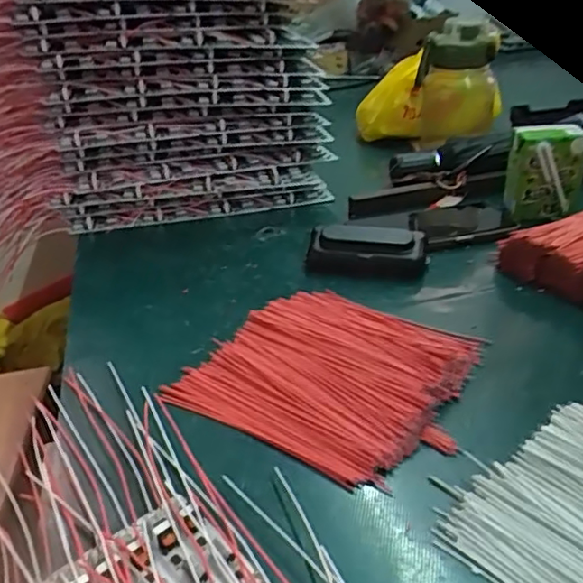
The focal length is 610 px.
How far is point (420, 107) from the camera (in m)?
0.777
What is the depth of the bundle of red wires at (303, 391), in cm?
41.2
